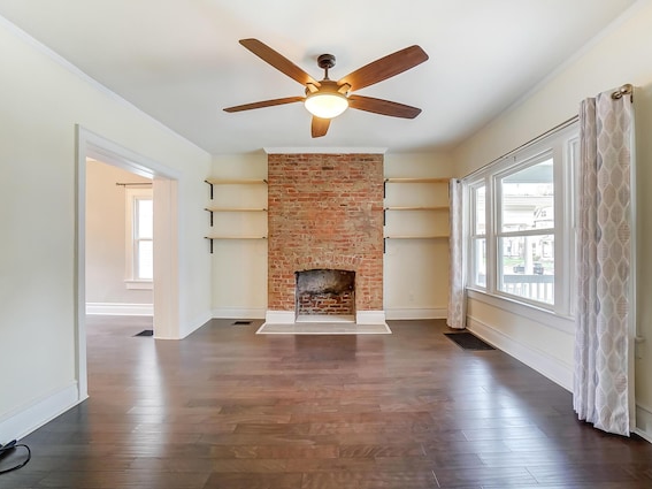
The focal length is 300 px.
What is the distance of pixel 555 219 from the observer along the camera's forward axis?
2.66m

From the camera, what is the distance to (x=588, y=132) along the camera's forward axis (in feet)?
6.58

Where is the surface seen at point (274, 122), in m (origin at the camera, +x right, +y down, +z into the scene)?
(-0.59, -1.40, 3.48)

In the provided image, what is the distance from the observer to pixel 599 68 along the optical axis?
2137mm

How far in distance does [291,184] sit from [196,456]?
11.6 feet

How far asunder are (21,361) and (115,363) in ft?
4.09

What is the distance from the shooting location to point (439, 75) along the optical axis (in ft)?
8.15

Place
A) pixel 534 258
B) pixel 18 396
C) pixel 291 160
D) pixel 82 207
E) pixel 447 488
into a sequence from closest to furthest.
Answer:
pixel 447 488
pixel 18 396
pixel 82 207
pixel 534 258
pixel 291 160

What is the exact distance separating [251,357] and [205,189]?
2732 mm

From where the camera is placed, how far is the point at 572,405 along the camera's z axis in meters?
2.22

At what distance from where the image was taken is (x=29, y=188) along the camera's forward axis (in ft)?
6.58

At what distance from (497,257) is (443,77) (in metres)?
2.18

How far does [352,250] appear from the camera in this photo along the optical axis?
457 centimetres

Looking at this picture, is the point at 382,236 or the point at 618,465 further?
the point at 382,236

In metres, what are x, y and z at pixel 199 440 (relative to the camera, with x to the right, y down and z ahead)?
(-0.78, 1.21, 1.87)

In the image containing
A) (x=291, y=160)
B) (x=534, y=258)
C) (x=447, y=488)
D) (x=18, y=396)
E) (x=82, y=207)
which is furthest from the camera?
(x=291, y=160)

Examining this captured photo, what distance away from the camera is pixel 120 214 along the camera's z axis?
16.8 feet

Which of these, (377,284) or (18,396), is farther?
(377,284)

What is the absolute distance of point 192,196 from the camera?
14.1 feet

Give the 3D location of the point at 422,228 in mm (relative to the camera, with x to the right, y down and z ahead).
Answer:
(1548, -257, 4852)

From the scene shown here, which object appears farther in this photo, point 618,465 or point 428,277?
point 428,277

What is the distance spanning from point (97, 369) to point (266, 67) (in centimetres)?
316

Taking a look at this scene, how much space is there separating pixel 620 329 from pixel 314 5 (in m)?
2.64
